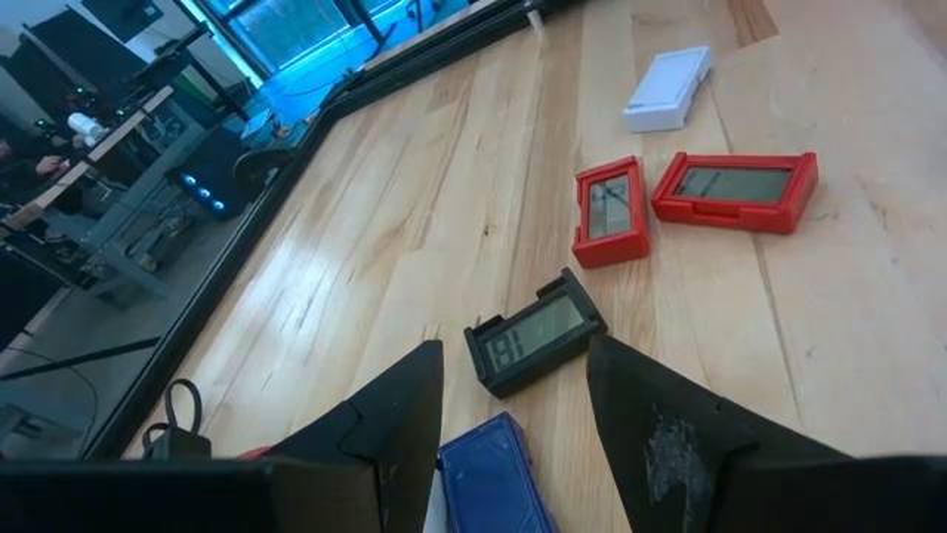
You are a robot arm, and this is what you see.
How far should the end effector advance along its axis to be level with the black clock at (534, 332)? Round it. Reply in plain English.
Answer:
About 4 inches.
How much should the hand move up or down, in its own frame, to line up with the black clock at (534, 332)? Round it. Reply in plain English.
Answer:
Go 2 inches down.
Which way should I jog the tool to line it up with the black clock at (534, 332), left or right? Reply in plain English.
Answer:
The black clock at (534, 332)? right.
